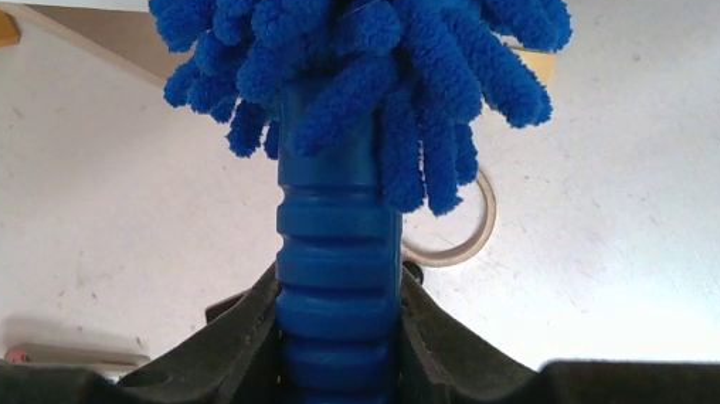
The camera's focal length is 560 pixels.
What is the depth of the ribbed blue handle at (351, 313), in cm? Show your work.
Physical span ≈ 2.4 cm
Endpoints: (278, 313), (398, 313)
Span in the image = 398 - 278 = 120 px
Depth = focal length * physical span / span in the image = 560 * 2.4 / 120 = 11.2 cm
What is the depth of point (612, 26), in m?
0.440
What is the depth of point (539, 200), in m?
0.446
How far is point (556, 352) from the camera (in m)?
0.439
